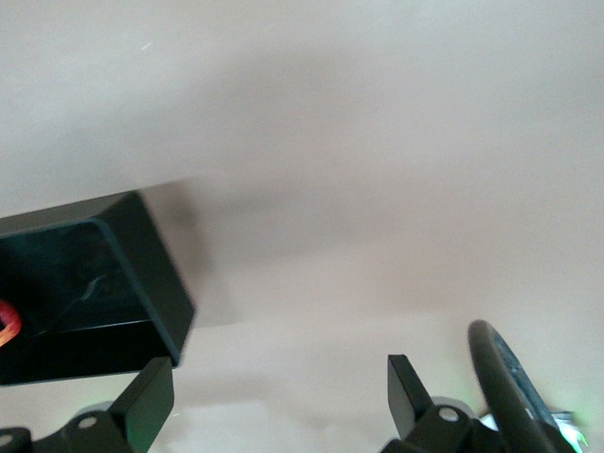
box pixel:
<86, 284>
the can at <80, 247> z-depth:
Not found.
